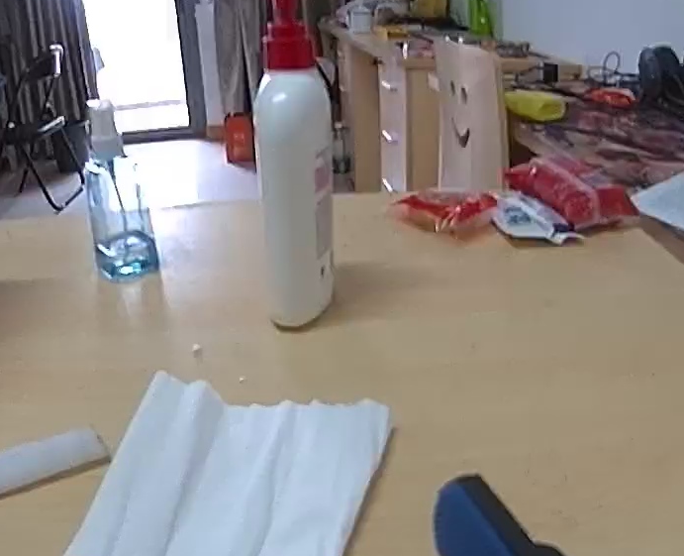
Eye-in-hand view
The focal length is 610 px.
Prompt: What is the distance between the camera and the small blue spray bottle at (x=119, y=213)? [cm] Write numbers in words.
Response: Forty centimetres

Prompt: Give me the depth of the point at (x=514, y=384). [cm] Write numbers in words.
Response: Thirty-two centimetres

Prompt: Kindly provide the distance between the small blue spray bottle at (x=119, y=213) and the white foam stick at (x=17, y=469). [cm] Write numbers in words.
Response: Twenty-one centimetres

Prompt: Roughly how far is the point at (x=38, y=156) from the folded white paper towel at (x=239, y=505) in the actual scene? [cm] Write numbers in words.
Response: Three hundred twenty-six centimetres

Prompt: Please report the distance between the lens and the white foam stick at (x=17, y=469). [cm] Write numbers in words.
Response: Twenty-three centimetres

Prompt: What's the depth to the folded white paper towel at (x=239, y=505)? [cm] Write numbers in words.
Response: Twenty-three centimetres

Prompt: Which one is less deep in the scene, the point at (x=155, y=19) or the point at (x=212, y=270)?
Response: The point at (x=212, y=270)

